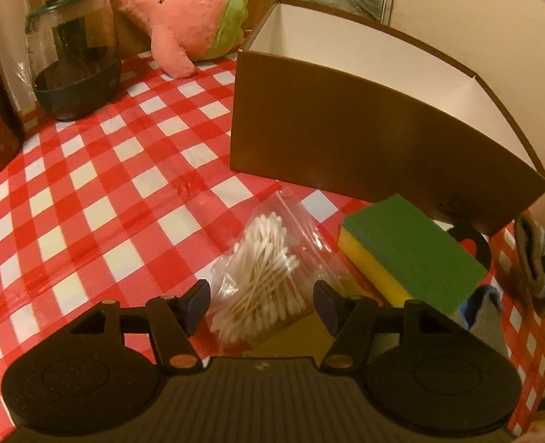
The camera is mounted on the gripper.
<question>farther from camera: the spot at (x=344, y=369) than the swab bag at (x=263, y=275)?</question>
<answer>No.</answer>
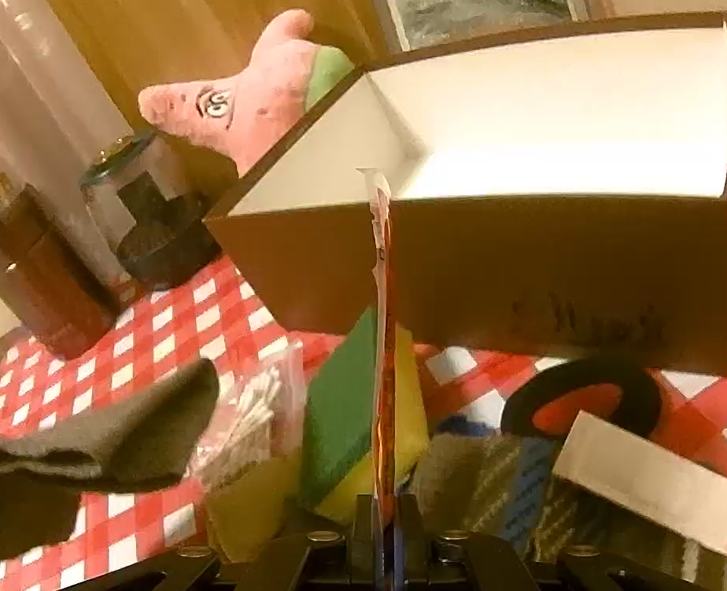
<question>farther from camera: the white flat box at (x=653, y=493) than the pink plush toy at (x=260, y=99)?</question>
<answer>No.</answer>
